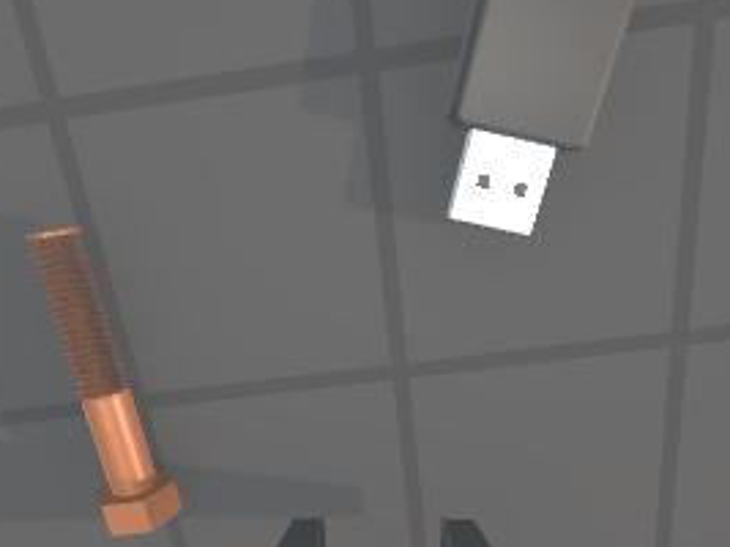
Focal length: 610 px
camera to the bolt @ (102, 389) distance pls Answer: About 9.5 cm.
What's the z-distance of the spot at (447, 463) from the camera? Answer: About 10.6 cm.
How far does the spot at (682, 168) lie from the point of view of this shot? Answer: About 9.9 cm.
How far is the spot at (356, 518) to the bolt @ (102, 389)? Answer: About 5.1 cm.
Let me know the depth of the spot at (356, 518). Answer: About 10.8 cm.
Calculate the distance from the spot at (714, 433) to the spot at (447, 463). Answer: About 4.7 cm.
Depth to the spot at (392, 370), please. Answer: About 10.4 cm.
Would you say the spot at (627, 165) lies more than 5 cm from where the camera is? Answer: Yes.
